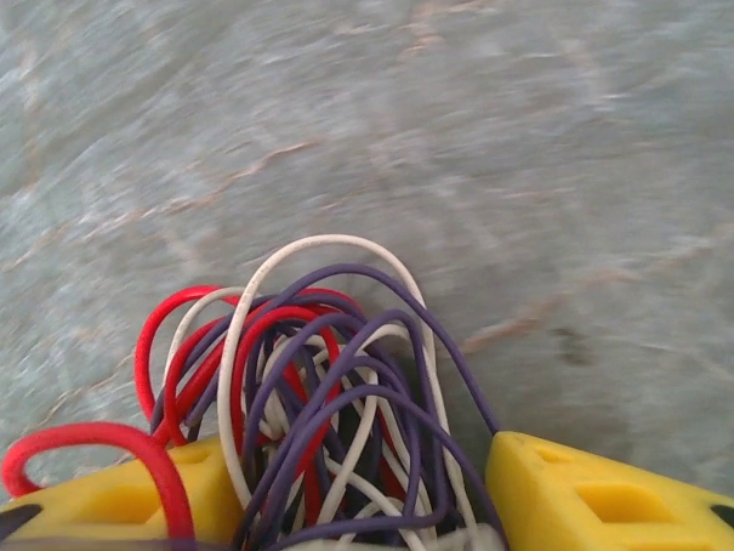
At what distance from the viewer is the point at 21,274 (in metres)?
0.125

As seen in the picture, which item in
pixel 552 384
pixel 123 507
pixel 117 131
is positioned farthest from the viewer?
pixel 117 131

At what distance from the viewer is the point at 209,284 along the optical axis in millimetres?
111

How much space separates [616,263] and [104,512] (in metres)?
0.096

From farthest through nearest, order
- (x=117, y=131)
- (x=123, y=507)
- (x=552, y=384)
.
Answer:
(x=117, y=131)
(x=552, y=384)
(x=123, y=507)

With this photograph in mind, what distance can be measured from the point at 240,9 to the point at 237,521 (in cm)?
11.3

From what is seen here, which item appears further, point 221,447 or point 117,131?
point 117,131

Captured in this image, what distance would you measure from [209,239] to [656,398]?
3.94 inches

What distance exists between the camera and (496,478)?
0.091 m

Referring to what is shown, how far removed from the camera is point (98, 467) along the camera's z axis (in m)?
0.115

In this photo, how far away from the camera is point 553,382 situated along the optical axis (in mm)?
92

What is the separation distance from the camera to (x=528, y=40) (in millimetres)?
98

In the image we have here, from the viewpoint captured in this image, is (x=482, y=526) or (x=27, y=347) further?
(x=27, y=347)

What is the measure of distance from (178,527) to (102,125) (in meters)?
0.104

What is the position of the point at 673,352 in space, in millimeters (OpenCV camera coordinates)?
(57, 14, 87)

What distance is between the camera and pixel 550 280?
0.307 ft

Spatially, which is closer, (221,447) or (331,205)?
(221,447)

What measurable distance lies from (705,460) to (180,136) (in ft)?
0.430

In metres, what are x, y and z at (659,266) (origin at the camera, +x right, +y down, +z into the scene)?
(0.056, -0.002, 0.089)

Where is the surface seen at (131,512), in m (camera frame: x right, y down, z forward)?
(-0.035, 0.036, 0.071)

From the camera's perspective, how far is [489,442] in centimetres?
9.4

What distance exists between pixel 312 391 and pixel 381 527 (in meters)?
0.027

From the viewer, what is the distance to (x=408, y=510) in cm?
8.1
